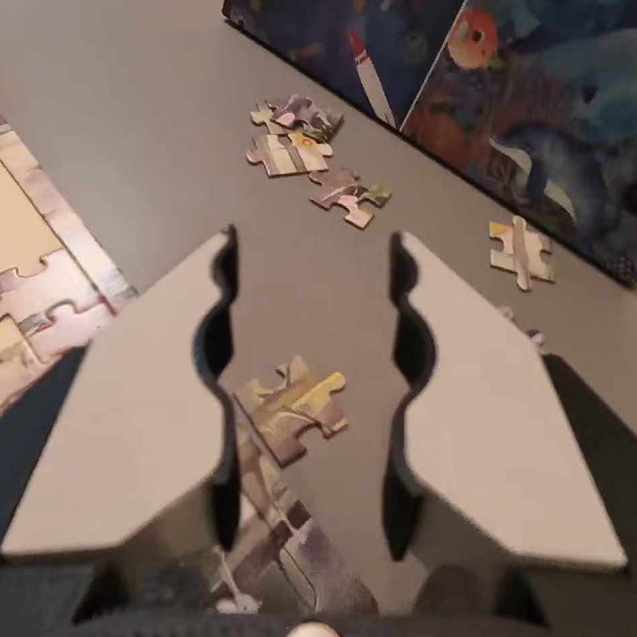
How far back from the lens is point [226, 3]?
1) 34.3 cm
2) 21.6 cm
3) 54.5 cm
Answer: 1
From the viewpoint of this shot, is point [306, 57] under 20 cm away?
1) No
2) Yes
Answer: 1
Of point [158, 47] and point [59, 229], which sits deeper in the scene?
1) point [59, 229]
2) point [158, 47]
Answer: 2
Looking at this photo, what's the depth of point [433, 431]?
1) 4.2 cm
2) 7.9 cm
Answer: 2
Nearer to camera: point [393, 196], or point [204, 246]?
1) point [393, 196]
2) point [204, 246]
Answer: 2
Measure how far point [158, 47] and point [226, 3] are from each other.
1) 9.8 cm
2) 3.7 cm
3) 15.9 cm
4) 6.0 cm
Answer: 4
